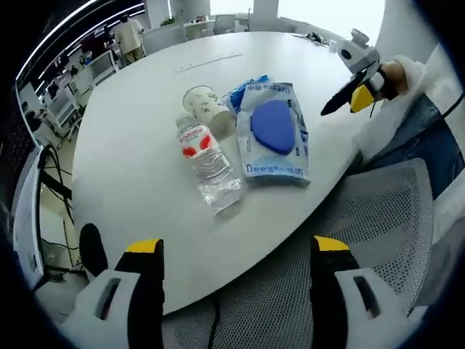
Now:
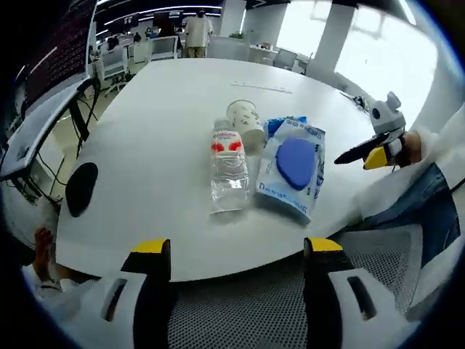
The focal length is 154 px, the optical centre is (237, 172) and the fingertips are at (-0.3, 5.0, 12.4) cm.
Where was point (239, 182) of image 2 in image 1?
[225, 177]
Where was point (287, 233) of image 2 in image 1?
[289, 202]
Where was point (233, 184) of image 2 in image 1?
[220, 181]
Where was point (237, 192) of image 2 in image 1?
[228, 186]
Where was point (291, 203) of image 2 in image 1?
[284, 172]
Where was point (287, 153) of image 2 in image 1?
[261, 122]
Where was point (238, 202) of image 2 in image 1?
[233, 195]
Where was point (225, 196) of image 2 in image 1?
[218, 197]
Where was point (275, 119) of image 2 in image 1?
[236, 91]
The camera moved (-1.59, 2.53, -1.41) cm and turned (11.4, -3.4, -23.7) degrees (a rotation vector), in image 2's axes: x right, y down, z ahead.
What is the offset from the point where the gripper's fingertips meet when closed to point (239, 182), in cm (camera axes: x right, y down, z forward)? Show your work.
Same point in image 1: (225, 177)
Lens distortion: small
Without the rotation = (225, 177) rotated by (-11.4, 3.4, 23.7) degrees = (226, 204)
Parallax in y = 204 − 182 = 22 px
Pixels from centre = 204 − 172 = 32 px
Depth = (focal length × move down − pixels from centre × move ahead) / parallax = (154 × 2.53 − 32 × (-1.41)) / 22 = (389.62 − (-45.12)) / 22 = 434.74 / 22 = 19.8 cm
Right of the camera = (x − centre x) × depth / focal length = (239 − 237) × 19.8 / 154 = 0.3 cm
Down from the camera = (y − centre y) × depth / focal length = (182 − 172) × 19.8 / 154 = 1.3 cm
Offset = (right, down, depth) − fingertips = (0.3, 1.3, 19.8) − (-0.3, 5.0, 12.4) = (0.6, -3.7, 7.4) cm
If I closed now, would that point be between the fingertips? no
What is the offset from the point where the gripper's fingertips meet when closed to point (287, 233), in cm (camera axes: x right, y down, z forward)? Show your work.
Same point in image 1: (289, 202)
Lens distortion: small
Without the rotation = (289, 202) rotated by (-11.4, 3.4, 23.7) degrees = (279, 258)
Parallax in y = 258 − 233 = 25 px
Pixels from centre = 258 − 172 = 86 px
Depth = (focal length × move down − pixels from centre × move ahead) / parallax = (154 × 2.53 − 86 × (-1.41)) / 25 = (389.62 − (-121.26)) / 25 = 510.88 / 25 = 20.4 cm
Right of the camera ≈ 7.3 cm
Down from the camera ≈ 8.8 cm
Offset = (right, down, depth) − fingertips = (7.3, 8.8, 20.4) − (-0.3, 5.0, 12.4) = (7.6, 3.8, 8.0) cm
If I closed now, would that point be between the fingertips? no
